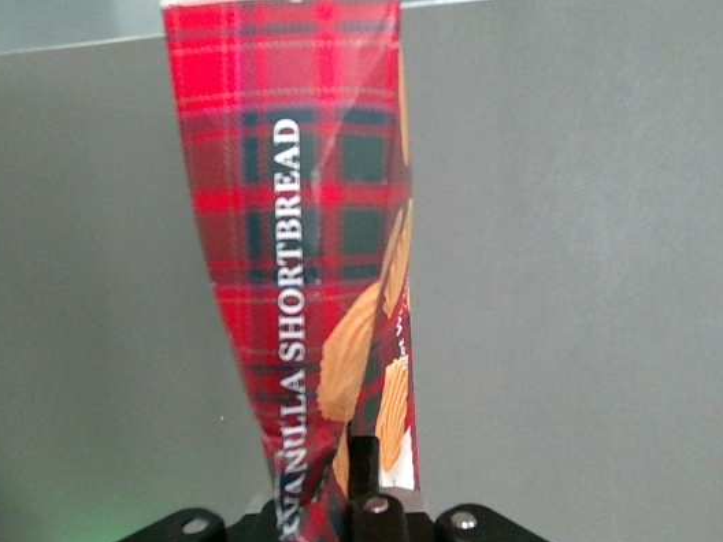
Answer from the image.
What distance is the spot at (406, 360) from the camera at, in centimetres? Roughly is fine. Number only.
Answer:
19
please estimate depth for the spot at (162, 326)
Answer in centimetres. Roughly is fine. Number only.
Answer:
57
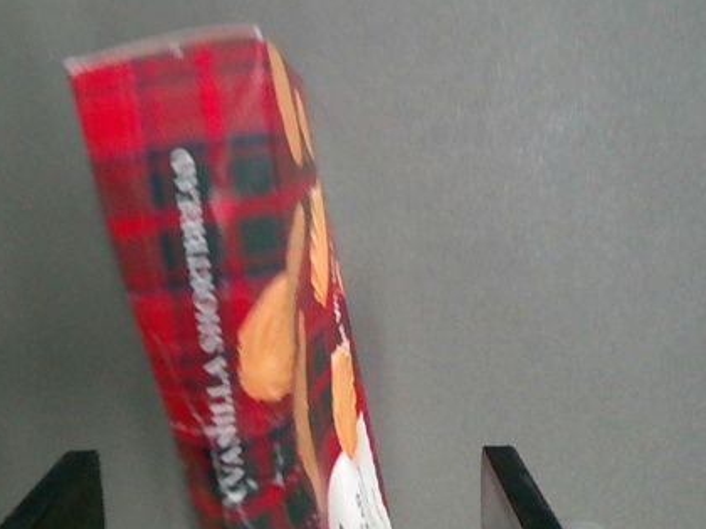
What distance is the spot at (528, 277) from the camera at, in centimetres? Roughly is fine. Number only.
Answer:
25
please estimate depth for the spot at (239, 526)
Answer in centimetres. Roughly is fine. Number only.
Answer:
14
